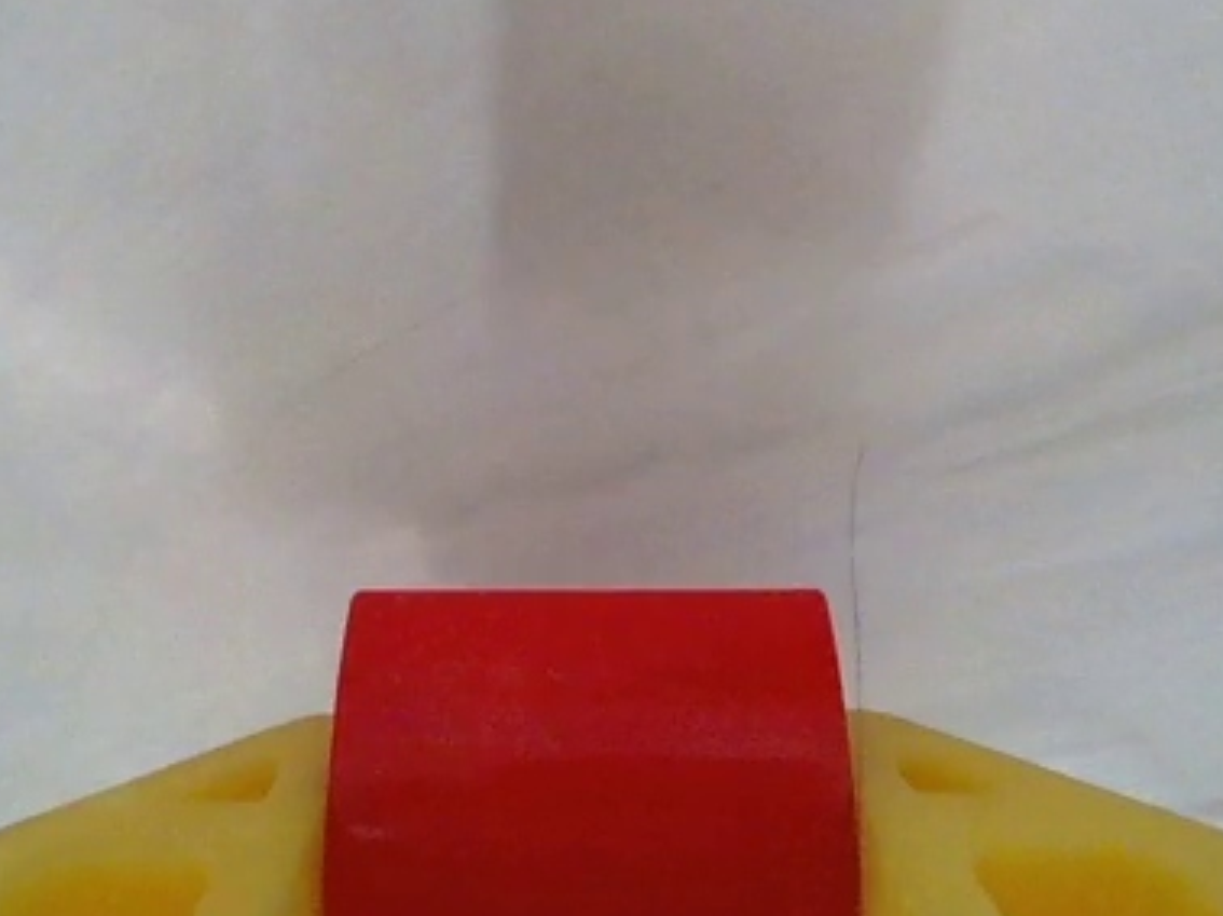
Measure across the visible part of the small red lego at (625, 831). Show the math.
Real span ≈ 3.2 cm
Edges: (325, 831), (859, 831)
Span in the image = 859 - 325 = 534 px
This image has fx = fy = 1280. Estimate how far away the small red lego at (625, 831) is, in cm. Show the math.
Distance = focal length * real span / span in the image = 1280 * 3.2 / 534 = 7.7 cm
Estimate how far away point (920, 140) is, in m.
0.10
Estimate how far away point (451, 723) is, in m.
0.08
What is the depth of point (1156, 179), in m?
0.10
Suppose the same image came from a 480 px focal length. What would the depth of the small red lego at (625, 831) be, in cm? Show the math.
Distance = focal length * real span / span in the image = 480 * 3.2 / 534 = 2.9 cm
